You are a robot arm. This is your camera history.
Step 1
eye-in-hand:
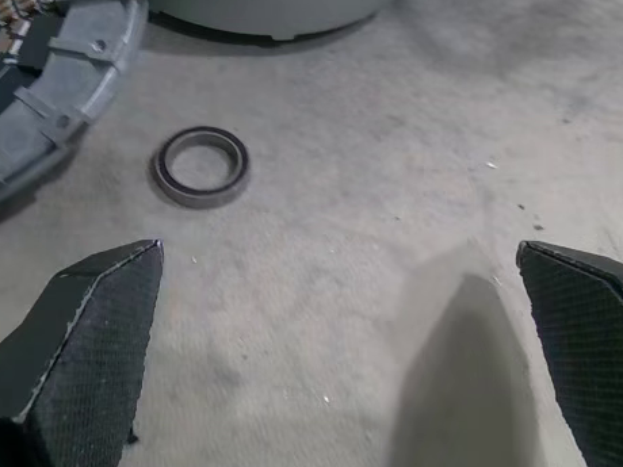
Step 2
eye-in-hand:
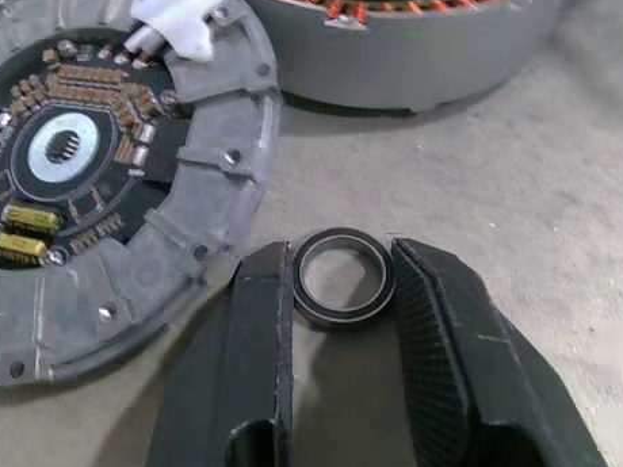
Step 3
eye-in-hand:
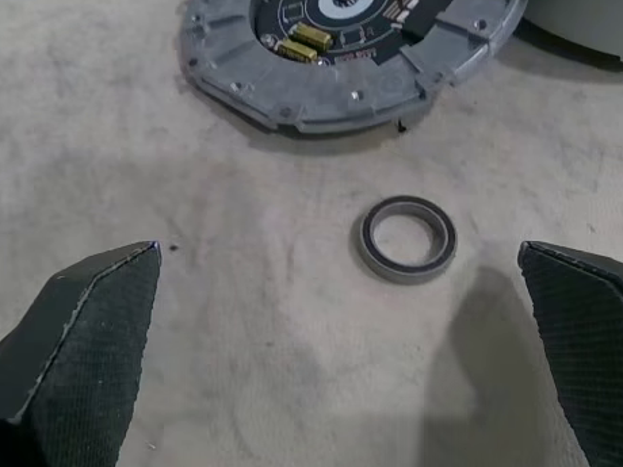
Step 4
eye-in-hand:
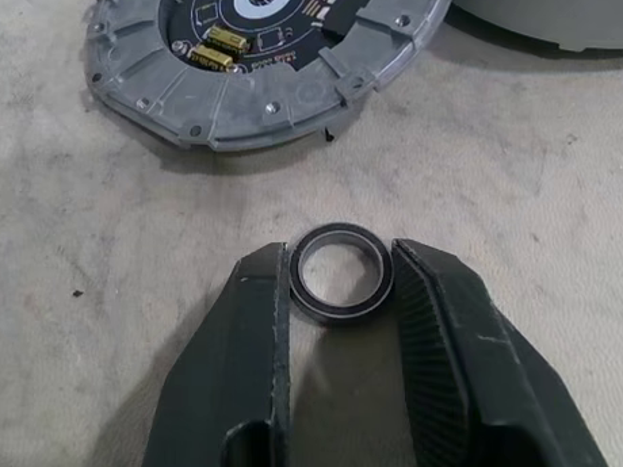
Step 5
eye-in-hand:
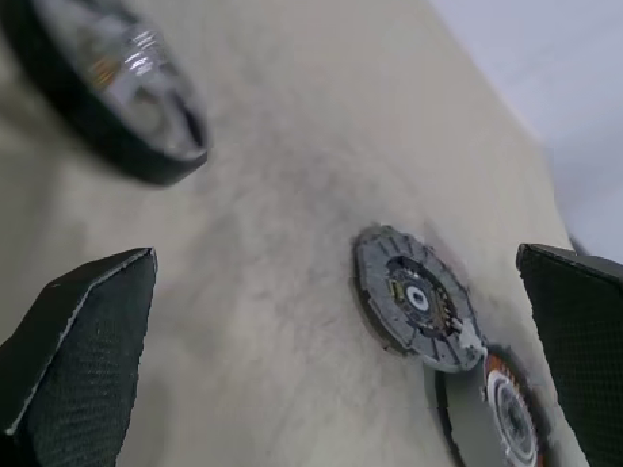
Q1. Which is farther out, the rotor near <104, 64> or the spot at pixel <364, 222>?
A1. the spot at pixel <364, 222>

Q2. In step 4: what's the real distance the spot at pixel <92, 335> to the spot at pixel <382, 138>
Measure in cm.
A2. 7.2 centimetres

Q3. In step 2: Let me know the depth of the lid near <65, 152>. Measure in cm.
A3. 10.4 centimetres

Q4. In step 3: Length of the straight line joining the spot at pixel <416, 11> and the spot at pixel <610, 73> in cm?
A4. 5.8 centimetres

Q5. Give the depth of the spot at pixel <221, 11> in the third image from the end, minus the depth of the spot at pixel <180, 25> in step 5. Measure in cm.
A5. -10.5 centimetres

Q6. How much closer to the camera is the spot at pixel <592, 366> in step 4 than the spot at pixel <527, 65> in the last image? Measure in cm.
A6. 80.5 centimetres

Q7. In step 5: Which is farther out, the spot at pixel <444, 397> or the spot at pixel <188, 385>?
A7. the spot at pixel <444, 397>

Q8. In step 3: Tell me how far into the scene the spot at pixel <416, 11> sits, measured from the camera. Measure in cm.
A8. 12.8 centimetres

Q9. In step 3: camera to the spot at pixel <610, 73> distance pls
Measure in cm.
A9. 14.4 centimetres

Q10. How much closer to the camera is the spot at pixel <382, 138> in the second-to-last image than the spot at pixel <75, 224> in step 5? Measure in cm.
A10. 3.8 centimetres

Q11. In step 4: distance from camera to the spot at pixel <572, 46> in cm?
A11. 12.4 centimetres

